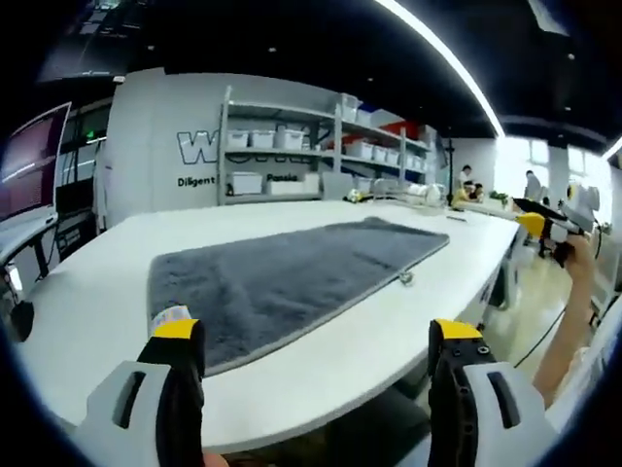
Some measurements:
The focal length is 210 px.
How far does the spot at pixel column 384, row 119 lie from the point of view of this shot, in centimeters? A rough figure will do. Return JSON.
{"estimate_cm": 391}
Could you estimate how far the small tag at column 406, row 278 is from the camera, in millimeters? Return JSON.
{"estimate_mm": 294}
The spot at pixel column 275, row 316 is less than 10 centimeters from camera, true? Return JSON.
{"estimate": false}
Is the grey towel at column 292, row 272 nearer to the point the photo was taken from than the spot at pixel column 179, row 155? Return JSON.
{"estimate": true}
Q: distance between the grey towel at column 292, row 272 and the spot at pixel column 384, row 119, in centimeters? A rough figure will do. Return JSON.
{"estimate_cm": 470}
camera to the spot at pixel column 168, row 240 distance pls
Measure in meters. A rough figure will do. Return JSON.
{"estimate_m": 0.46}
